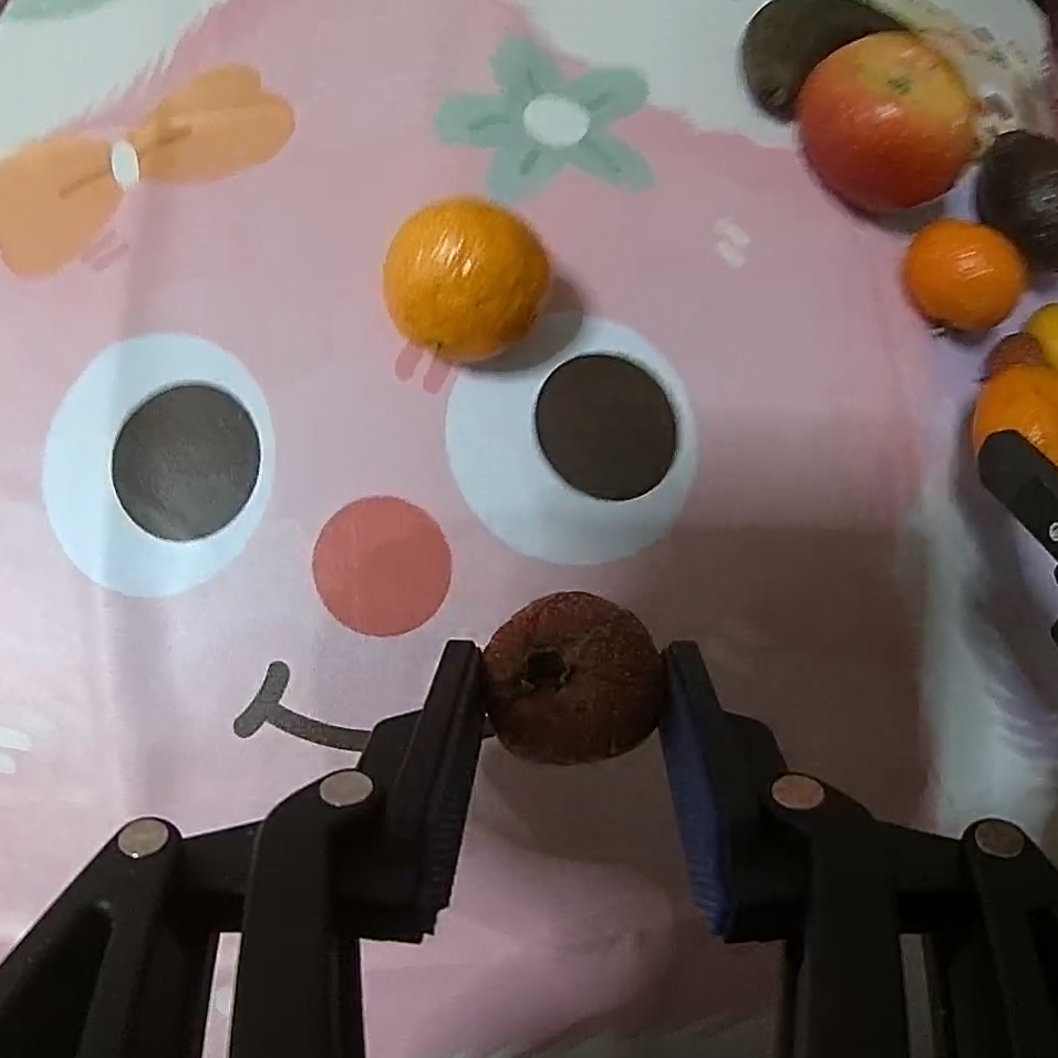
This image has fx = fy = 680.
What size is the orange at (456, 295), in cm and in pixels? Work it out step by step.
Actual size ≈ 3.7 cm
Opposite edges: (432, 351), (497, 205)
Apparent size = √((497 - 432)² + (351 - 205)²) = 160 px
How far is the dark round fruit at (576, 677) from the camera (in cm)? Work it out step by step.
Actual size ≈ 2.8 cm
Opposite edges: (491, 685), (662, 669)
Apparent size = √((662 - 491)² + (685 - 669)²) = 172 px
Distance = focal length · actual size / apparent size = 680 · 2.8 / 172 = 11.1 cm
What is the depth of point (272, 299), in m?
0.165
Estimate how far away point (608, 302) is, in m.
0.188
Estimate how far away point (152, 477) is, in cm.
14.9
